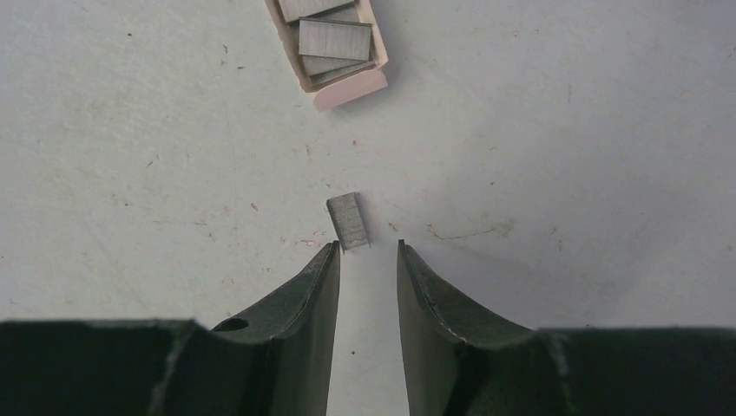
What's the depth to the spot at pixel 294,314 (cm)?
=> 7.9 cm.
The spot at pixel 281,237 and the spot at pixel 97,260: distance (cm)?
=> 8.7 cm.
Can you tell if the spot at pixel 339,141 is more than 7 cm away from the camera? Write 1 for yes and 0 for no.
=> 1
How far off is the spot at pixel 546,276 from whoever took this picture (cm)?
=> 18.4 cm.
is the spot at pixel 647,26 nearer to camera compared to the spot at pixel 131,237
Write 1 for yes and 0 for no.
=> 1
Is the separation between the spot at pixel 281,237 and the camera under 10 cm? Write 1 for yes and 0 for no.
=> 0
How far away does the spot at pixel 97,260 sit from the point where this was shot (cm)?
=> 17.3 cm.
